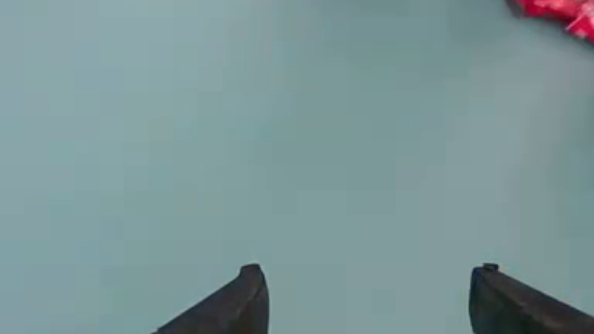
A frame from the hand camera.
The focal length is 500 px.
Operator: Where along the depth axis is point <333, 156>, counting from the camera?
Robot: It's about 332 mm away.
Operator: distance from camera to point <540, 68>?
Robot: Somewhere near 430 mm.
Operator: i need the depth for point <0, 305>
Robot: It's roughly 243 mm from the lens.
